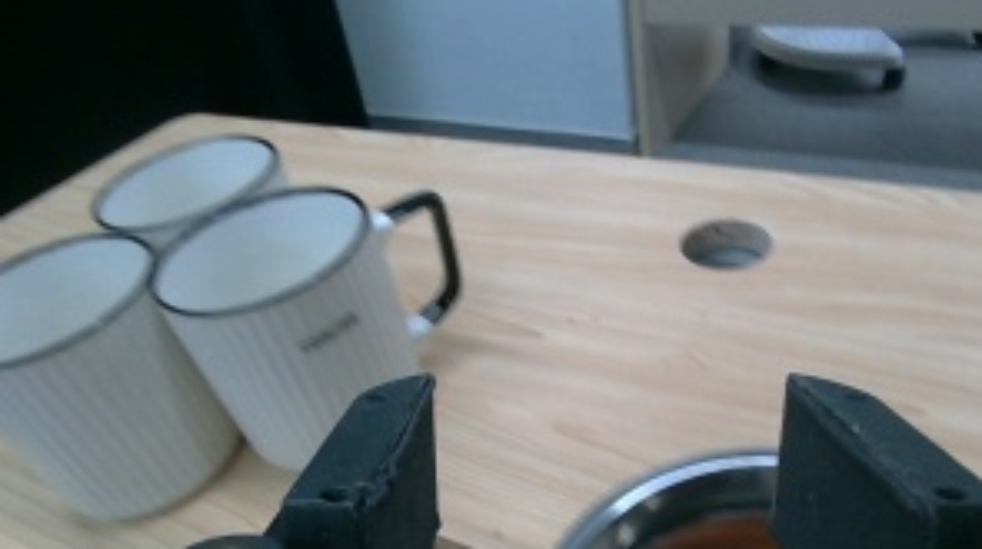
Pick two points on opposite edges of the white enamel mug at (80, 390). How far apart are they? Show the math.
Actual span ≈ 12.1 cm
Edge pixels: (17, 262), (143, 515)
Apparent span = sqrt((143 - 17)^2 + (515 - 262)^2) = 283 px
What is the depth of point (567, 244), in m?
0.425
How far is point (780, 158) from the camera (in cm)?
161.2
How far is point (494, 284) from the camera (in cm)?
40.6
